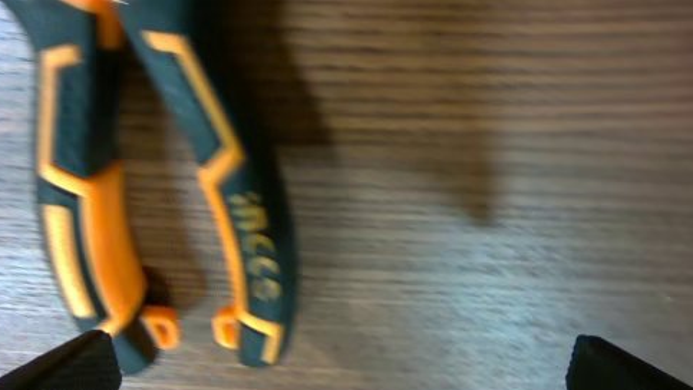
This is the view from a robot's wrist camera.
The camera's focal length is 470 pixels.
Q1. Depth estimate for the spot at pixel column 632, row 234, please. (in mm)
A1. about 121mm

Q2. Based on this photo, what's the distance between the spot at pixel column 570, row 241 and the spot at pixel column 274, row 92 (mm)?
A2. about 84mm

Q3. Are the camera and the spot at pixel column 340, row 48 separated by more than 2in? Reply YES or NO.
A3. YES

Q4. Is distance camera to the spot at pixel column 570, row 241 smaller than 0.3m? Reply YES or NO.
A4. YES

